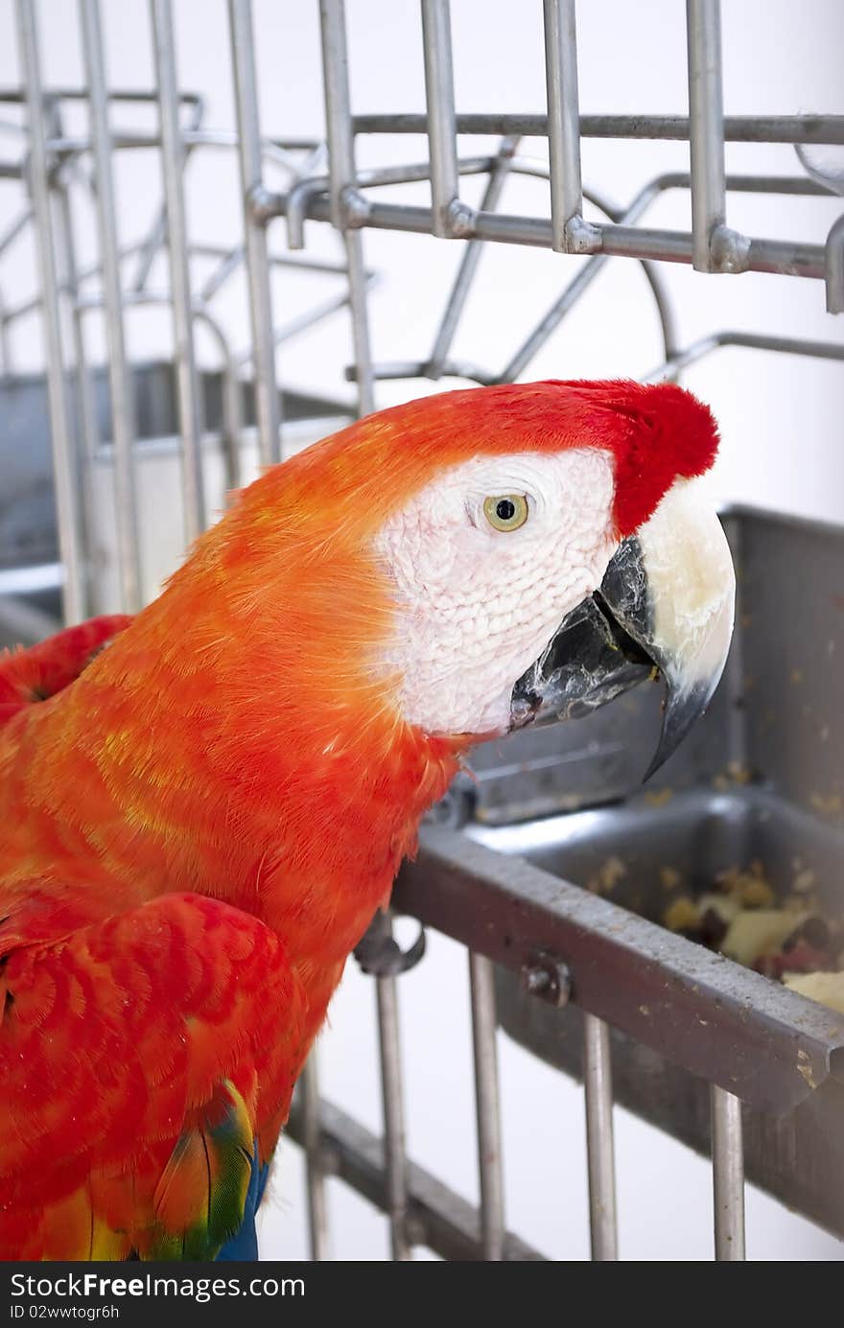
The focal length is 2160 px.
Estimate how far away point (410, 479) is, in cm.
62.2
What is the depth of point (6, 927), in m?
0.627
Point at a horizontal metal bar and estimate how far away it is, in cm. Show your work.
Location: (603, 231)
Edges: (309, 207), (823, 263)
Span in the image = √((823 - 309)² + (263 - 207)²) = 517 px
Real span ≈ 15.0 cm
Depth = focal length × real span / span in the image = 2160 × 15.0 / 517 = 62.7 cm
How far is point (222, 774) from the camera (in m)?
0.634
